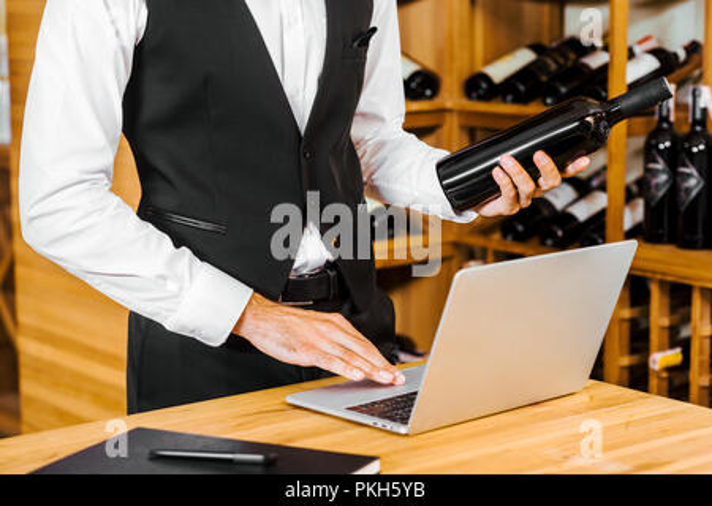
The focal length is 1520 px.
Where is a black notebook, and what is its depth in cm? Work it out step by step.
Location: (195, 467)
Endpoints: (37, 470), (378, 460)
Span in pixels = sqrt((378 - 37)^2 + (470 - 460)^2) = 341 px
Real span: about 32.4 cm
Distance from the camera = focal length * real span / span in pixels = 1520 * 32.4 / 341 = 144.4 cm
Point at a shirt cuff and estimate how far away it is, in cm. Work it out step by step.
Location: (211, 307)
Endpoints: (187, 334), (234, 279)
Span in pixels = sqrt((234 - 187)^2 + (334 - 279)^2) = 72 px
Real span: about 8.2 cm
Distance from the camera = focal length * real span / span in pixels = 1520 * 8.2 / 72 = 173.1 cm
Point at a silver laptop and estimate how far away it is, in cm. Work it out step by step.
Location: (499, 342)
Endpoints: (309, 408), (635, 250)
Span in pixels = sqrt((635 - 309)^2 + (408 - 250)^2) = 362 px
Real span: about 37.4 cm
Distance from the camera = focal length * real span / span in pixels = 1520 * 37.4 / 362 = 157.0 cm
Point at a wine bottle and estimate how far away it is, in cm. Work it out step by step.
Location: (545, 136)
Endpoints: (442, 185), (668, 86)
Span in pixels = sqrt((668 - 442)^2 + (185 - 86)^2) = 247 px
Real span: about 28.2 cm
Distance from the camera = focal length * real span / span in pixels = 1520 * 28.2 / 247 = 173.5 cm
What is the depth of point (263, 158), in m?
1.849
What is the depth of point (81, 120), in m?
1.722
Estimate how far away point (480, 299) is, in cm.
148.6
